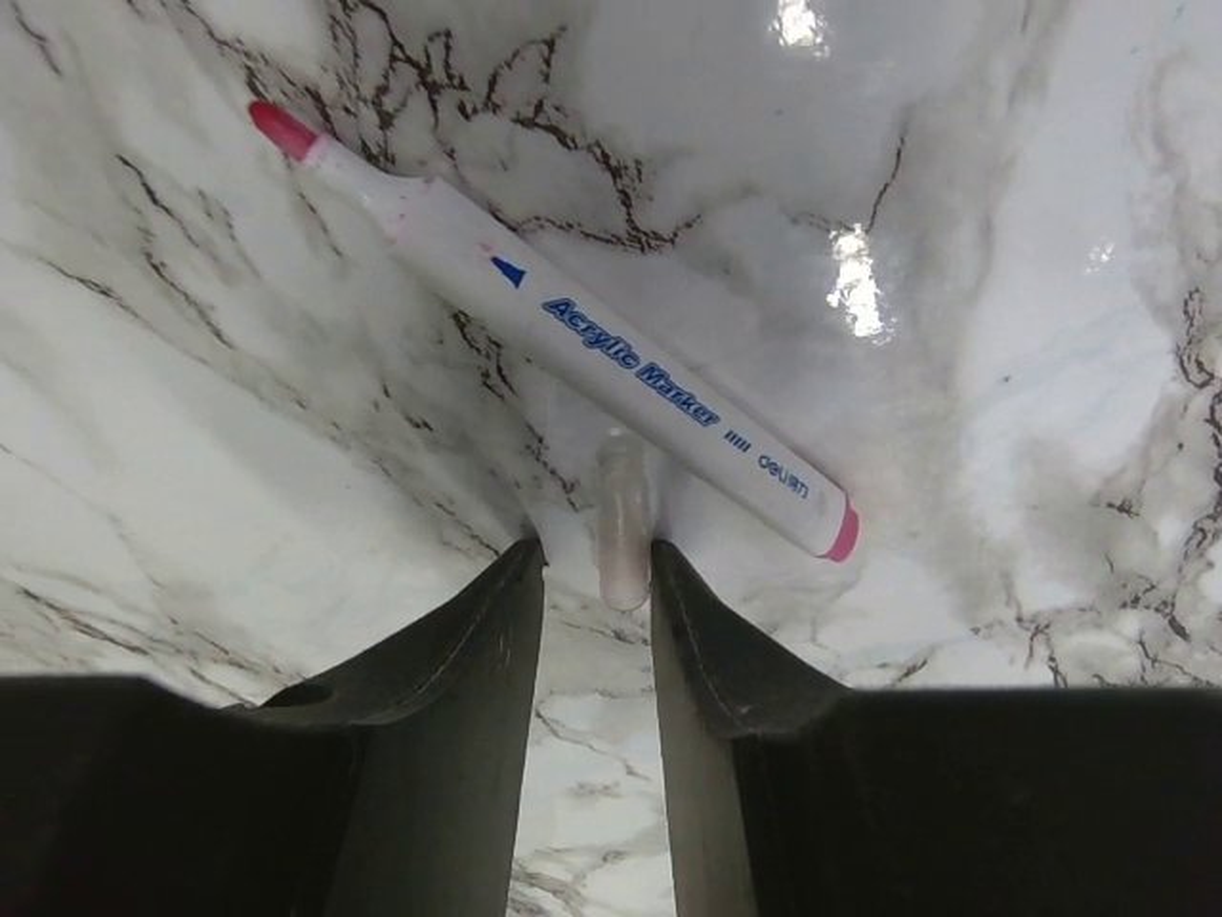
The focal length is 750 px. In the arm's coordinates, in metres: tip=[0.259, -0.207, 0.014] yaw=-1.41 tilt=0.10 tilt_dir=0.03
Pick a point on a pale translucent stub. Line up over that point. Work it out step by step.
Pale translucent stub: at (621, 539)
Where the gripper would land: (584, 552)
Error right in the picture: about 0.007 m
Error up in the picture: about 0.005 m
Picture right, in the arm's axes = (cos(yaw), sin(yaw)) = (cos(-1.41), sin(-1.41)) = (0.160, -0.987)
Picture up, in the arm's axes = (-sin(yaw), cos(yaw)) = (0.987, 0.160)
Move = error right * picture right + error up * picture up = 0.007 * (0.160, -0.987) + 0.005 * (0.987, 0.160) = (0.006, -0.006) m
Target = tip + move = (0.259, -0.207) + (0.006, -0.006) = (0.265, -0.213) m
Distance to move = sqrt(0.006^2 + (-0.006)^2) = 0.008 m
Lined up already (within 0.02 m)? 0.008 < 0.02, so yes
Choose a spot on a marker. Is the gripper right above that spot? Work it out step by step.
Marker: at (478, 266)
Where the gripper would land: (584, 552)
Error right in the picture: about -0.011 m
Error up in the picture: about 0.070 m
Picture right, in the arm's axes = (cos(yaw), sin(yaw)) = (cos(-1.41), sin(-1.41)) = (0.160, -0.987)
Picture up, in the arm's axes = (-sin(yaw), cos(yaw)) = (0.987, 0.160)
Move = error right * picture right + error up * picture up = -0.011 * (0.160, -0.987) + 0.070 * (0.987, 0.160) = (0.067, 0.022) m
Target = tip + move = (0.259, -0.207) + (0.067, 0.022) = (0.326, -0.185) m
Distance to move = sqrt(0.067^2 + 0.022^2) = 0.071 m
Lined up (within 0.02 m)? 0.071 >= 0.02, so no
